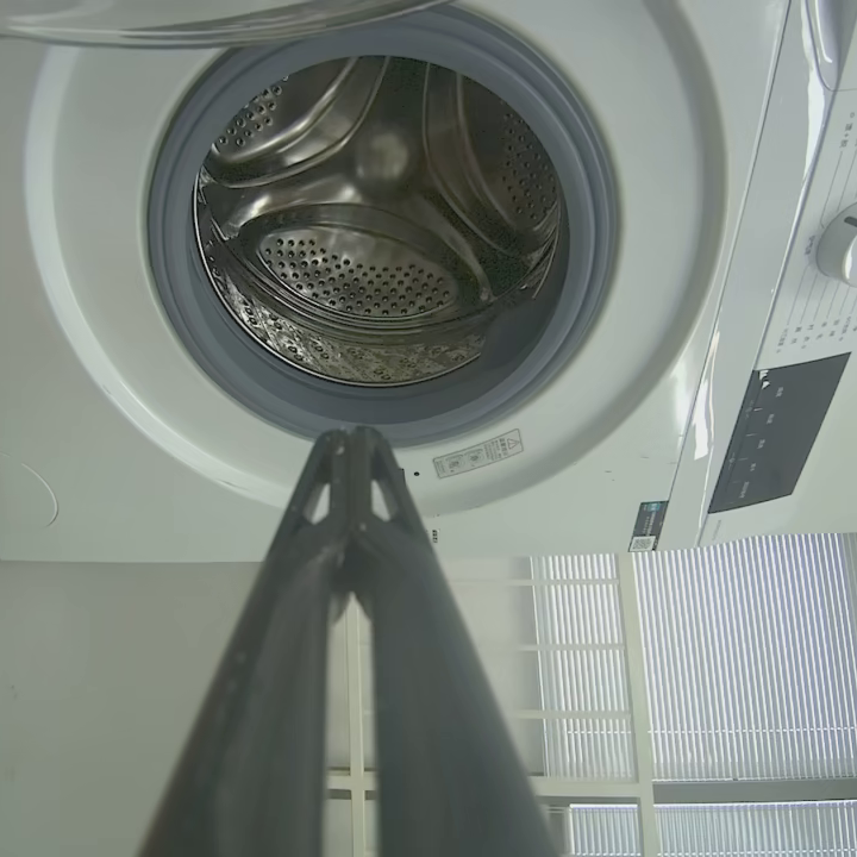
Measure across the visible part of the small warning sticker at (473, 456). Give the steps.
Real size ≈ 8.3 cm
Edges: (435, 470), (520, 440)
Apparent size = √((520 − 435)² + (470 − 440)²) = 90 px
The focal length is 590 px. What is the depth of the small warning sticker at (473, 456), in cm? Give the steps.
Distance = focal length × real size ÷ apparent size = 590 × 8.3 ÷ 90 = 54.4 cm
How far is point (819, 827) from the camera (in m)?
1.667
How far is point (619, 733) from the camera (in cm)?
188.2
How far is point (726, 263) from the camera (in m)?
0.407
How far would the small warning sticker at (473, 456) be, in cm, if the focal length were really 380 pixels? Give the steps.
Distance = focal length × real size ÷ apparent size = 380 × 8.3 ÷ 90 = 35.0 cm
